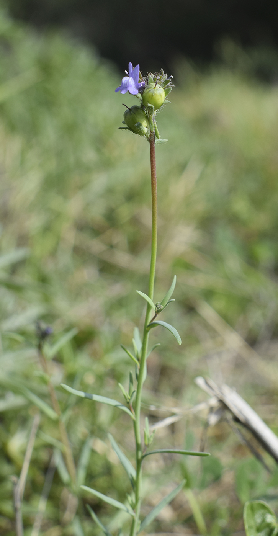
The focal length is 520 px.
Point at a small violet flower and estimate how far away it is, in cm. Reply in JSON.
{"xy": [131, 81], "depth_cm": 9.9}
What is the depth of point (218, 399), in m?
0.14
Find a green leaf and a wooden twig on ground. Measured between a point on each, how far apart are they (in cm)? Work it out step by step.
Green leaf: pixel (98, 399), depth ~ 11.2 cm
Wooden twig on ground: pixel (183, 413), depth ~ 14.3 cm
Offset in the image plane ~ 2.4 cm
Depth offset = 14.3 - 11.2 = 3.1 cm
Total distance = sqrt(offset in the image plane**2 + depth offset**2) = sqrt(2.4**2 + 3.1**2) = 3.9 cm
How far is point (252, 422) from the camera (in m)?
0.14
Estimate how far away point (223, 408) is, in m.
0.14
